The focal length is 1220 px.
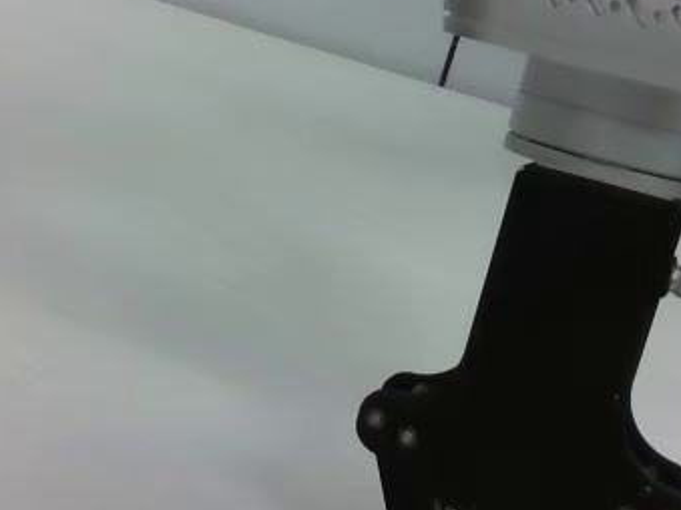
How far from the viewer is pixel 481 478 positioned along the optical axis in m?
0.302

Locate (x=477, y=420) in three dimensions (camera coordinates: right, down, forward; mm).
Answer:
(33, 40, 298)

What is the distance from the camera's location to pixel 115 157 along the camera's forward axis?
60.9 cm

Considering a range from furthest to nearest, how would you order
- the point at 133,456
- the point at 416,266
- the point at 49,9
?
the point at 49,9 > the point at 416,266 > the point at 133,456

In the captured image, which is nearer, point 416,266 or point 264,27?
point 416,266

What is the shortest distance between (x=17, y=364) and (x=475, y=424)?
0.204 meters

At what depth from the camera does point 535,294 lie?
28.6cm

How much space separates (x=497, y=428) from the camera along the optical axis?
11.70 inches

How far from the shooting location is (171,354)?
1.539 ft

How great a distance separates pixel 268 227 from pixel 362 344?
98mm

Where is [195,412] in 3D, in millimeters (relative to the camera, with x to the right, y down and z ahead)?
(-52, 57, 441)

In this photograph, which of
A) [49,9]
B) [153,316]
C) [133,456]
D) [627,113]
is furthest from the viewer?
[49,9]

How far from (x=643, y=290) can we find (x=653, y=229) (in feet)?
0.047

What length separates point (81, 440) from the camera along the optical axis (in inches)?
16.14

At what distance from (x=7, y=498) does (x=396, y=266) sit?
25.7 cm

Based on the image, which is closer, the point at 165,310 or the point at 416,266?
the point at 165,310

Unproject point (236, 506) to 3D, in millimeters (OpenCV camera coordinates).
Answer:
(-34, 83, 402)

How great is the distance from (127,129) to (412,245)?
165mm

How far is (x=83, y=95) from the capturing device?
0.668 metres

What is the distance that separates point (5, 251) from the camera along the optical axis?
50.3 cm

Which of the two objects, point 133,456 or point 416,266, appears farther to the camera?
point 416,266

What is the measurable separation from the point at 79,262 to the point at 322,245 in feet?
0.411

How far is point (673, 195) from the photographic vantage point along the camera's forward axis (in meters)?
0.272
